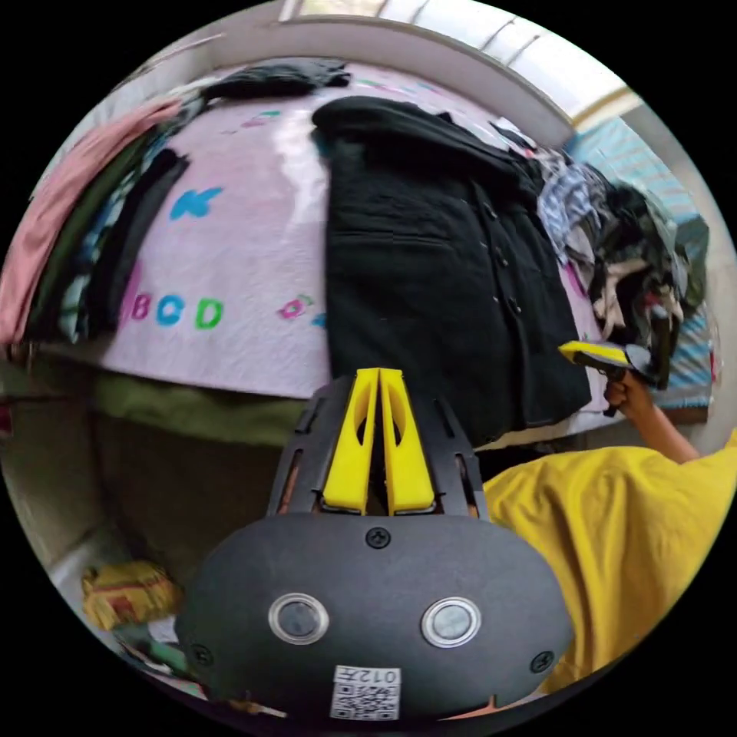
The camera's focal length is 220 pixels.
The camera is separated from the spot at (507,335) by 30 centimeters.
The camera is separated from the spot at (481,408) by 28 centimeters.
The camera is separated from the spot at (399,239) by 26 centimeters.
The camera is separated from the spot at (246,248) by 23 centimeters.
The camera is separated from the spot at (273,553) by 4 centimeters.
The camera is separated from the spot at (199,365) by 20 centimeters.
